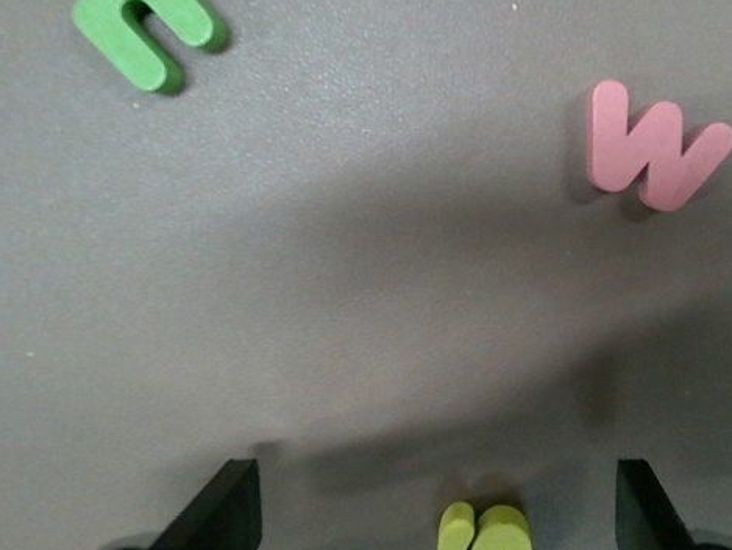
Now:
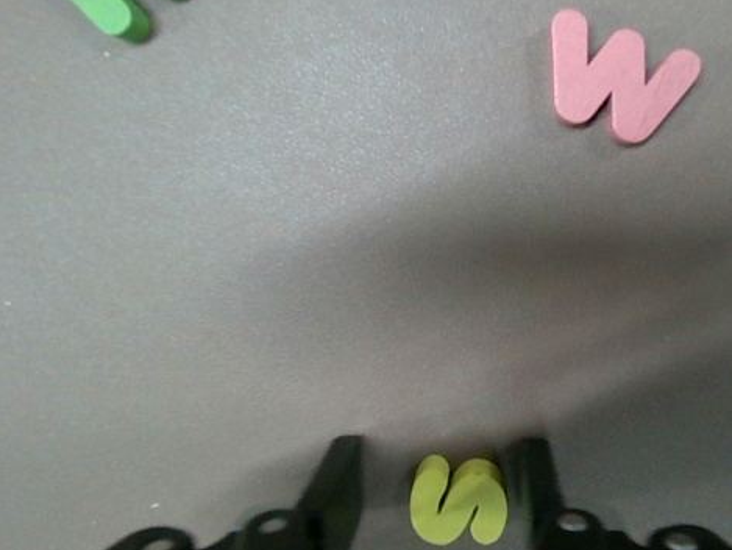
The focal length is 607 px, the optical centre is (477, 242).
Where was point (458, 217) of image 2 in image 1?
[490, 276]
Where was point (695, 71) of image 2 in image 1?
[729, 144]
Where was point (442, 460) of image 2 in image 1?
[468, 506]
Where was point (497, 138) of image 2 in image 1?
[531, 199]
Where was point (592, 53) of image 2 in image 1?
[631, 125]
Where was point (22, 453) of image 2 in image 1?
[44, 502]
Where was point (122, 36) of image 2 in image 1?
[155, 91]
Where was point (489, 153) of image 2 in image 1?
[523, 214]
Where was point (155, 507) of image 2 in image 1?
out of view
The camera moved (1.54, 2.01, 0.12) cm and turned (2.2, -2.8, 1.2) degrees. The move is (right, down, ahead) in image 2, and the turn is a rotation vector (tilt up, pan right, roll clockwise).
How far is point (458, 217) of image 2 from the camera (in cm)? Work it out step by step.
In image 1: (490, 276)
Lens distortion: small
Without the rotation = (490, 276) rotated by (-2.2, 2.8, -1.2) degrees = (521, 299)
Shift in y = 299 - 217 = 82 px
Pixels from centre = 299 - 242 = 57 px
Depth = (focal length * move down - pixels from centre * move ahead) / shift = (607 * 2.01 - 57 * 0.12) / 82 = (1220.07 - 6.84) / 82 = 1213.23 / 82 = 14.8 cm
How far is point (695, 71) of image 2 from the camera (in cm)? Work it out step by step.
In image 1: (729, 144)
Lens distortion: small
Without the rotation = (729, 144) rotated by (-2.2, 2.8, -1.2) degrees = (761, 160)
Shift in y = 160 - 71 = 89 px
Pixels from centre = 160 - 242 = -82 px
Depth = (focal length * move down - pixels from centre * move ahead) / shift = (607 * 2.01 - (-82) * 0.12) / 89 = (1220.07 - (-9.84)) / 89 = 1229.91 / 89 = 13.8 cm
